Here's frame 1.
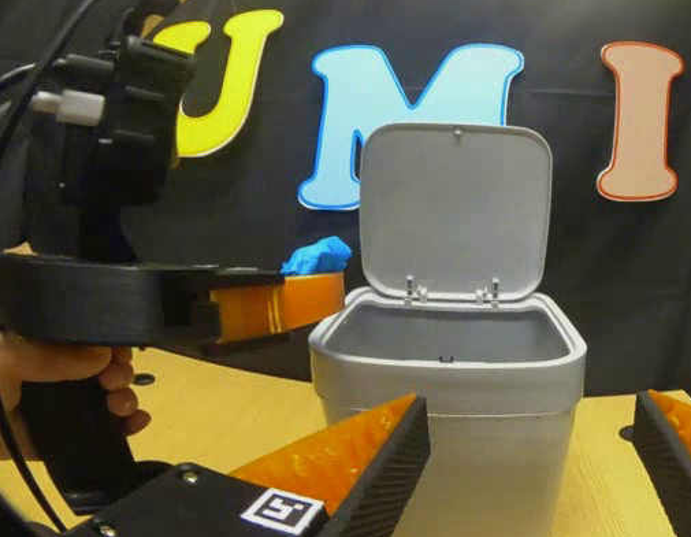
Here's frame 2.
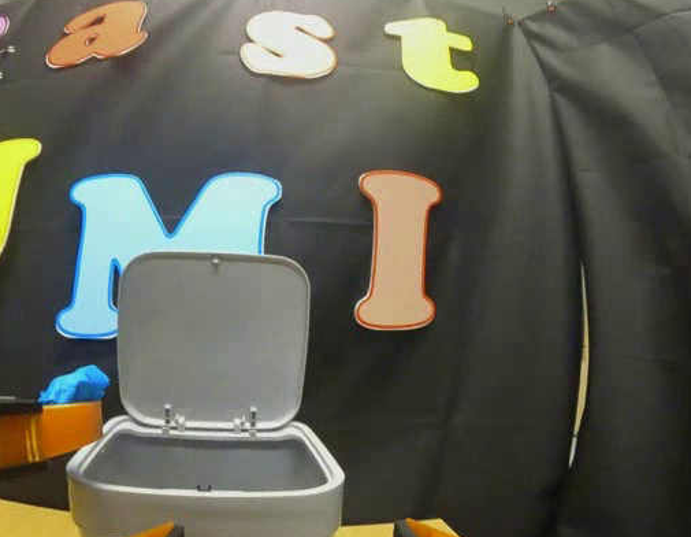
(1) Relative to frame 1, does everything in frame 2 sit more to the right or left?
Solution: Left.
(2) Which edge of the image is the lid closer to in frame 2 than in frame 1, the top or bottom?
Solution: Bottom.
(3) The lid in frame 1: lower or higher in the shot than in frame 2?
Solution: Higher.
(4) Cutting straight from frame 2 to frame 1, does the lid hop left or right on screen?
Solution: Right.
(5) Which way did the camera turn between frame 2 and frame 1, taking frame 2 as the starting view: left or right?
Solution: Left.
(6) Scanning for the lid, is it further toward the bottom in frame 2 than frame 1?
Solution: Yes.
